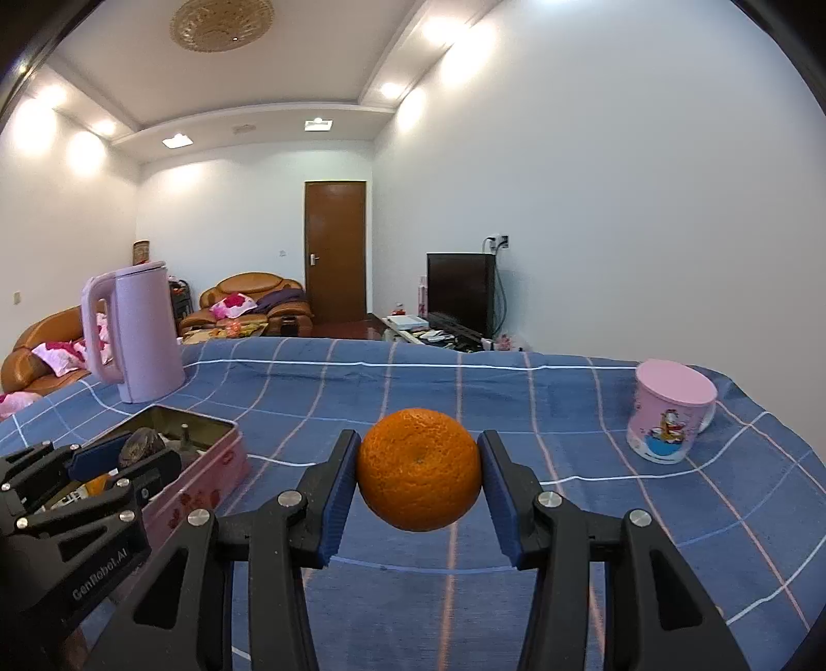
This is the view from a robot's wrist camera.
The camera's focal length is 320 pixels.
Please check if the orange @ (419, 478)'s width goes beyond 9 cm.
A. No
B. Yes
A
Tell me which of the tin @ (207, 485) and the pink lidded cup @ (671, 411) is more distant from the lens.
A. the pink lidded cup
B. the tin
A
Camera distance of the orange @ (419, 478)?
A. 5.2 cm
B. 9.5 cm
B
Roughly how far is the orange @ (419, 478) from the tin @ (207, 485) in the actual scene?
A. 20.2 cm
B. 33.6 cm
A
